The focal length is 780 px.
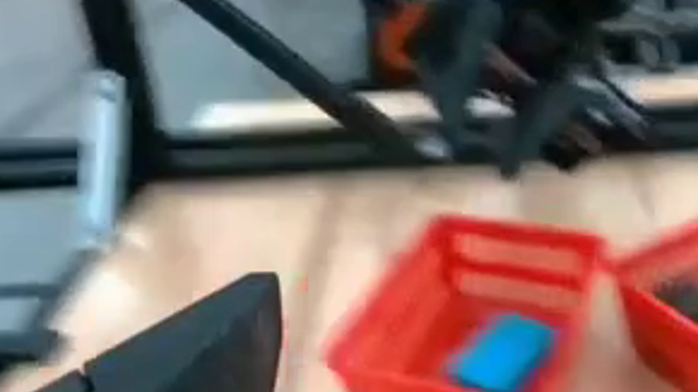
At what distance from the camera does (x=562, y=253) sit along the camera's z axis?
1.531 ft

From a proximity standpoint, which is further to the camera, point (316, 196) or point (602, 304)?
point (316, 196)

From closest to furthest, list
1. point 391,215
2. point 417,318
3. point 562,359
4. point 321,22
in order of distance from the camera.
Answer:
point 562,359 < point 417,318 < point 391,215 < point 321,22

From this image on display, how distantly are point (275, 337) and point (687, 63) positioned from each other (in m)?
2.345

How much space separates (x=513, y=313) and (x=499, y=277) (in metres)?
0.045

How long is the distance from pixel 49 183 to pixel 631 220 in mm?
532

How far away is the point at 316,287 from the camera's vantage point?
1.799ft

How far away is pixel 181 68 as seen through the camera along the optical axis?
11.361 feet

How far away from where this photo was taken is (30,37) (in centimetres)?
357.2

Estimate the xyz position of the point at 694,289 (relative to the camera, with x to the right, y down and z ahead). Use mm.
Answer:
(193, 53, 421)

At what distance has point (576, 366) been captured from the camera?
43.7 centimetres

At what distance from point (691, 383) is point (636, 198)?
22.9cm

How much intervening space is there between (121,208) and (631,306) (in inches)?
17.95

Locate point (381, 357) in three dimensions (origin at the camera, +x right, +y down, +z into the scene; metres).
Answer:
(0.019, 0.088, 0.429)

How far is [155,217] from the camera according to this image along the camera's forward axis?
0.679 metres

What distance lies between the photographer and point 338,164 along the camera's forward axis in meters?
0.700

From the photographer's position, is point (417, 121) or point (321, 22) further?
point (321, 22)

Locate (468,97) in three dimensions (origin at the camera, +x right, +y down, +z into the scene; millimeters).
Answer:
(61, -50, 391)

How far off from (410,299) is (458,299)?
5.3 cm

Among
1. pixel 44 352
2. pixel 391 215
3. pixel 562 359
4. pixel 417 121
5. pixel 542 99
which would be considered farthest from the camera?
pixel 417 121

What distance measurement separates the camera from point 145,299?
1.854 ft

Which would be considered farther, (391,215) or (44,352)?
(391,215)

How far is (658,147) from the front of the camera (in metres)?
0.652
